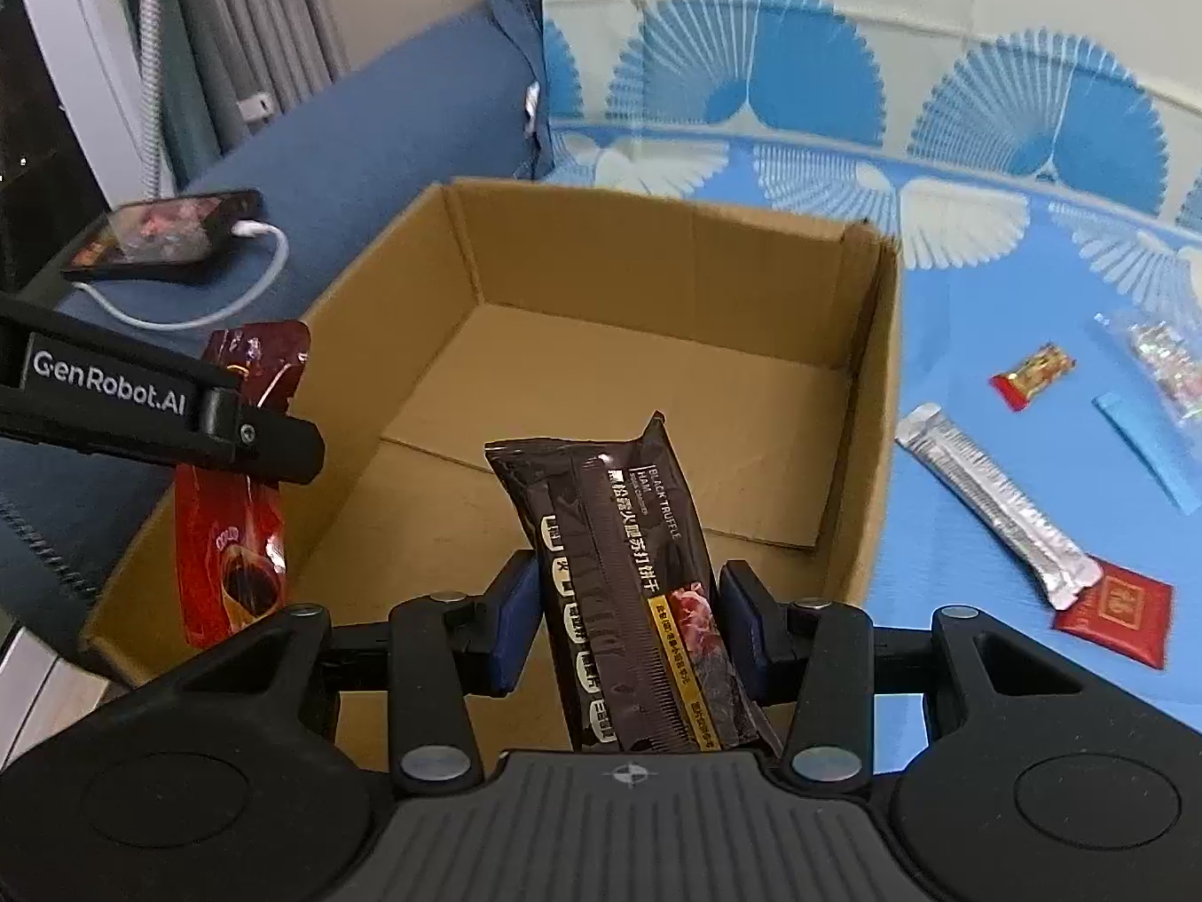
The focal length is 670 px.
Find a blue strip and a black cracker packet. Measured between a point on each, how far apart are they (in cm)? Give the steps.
Blue strip: at (1150, 454), depth ≈ 34.9 cm
Black cracker packet: at (631, 566), depth ≈ 12.7 cm
Offset in the image plane ≈ 34.9 cm
Depth offset = 34.9 - 12.7 = 22.2 cm
Total distance = √(offset in the image plane² + depth offset²) = √(34.9² + 22.2²) = 41.4 cm
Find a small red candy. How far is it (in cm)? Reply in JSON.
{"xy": [1034, 375], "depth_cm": 40.3}
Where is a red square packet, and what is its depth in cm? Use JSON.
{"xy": [1114, 611], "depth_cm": 28.8}
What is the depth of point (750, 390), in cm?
39.2
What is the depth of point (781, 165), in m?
0.596
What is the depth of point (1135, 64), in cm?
41.5
